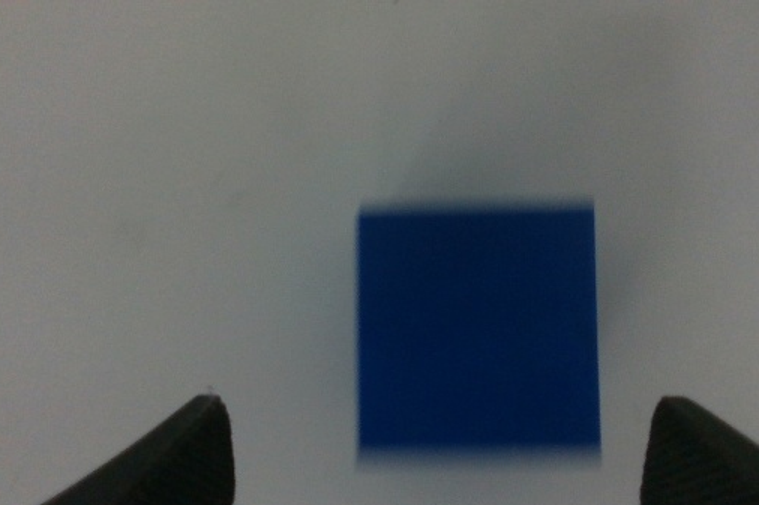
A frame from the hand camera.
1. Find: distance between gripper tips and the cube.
3 cm
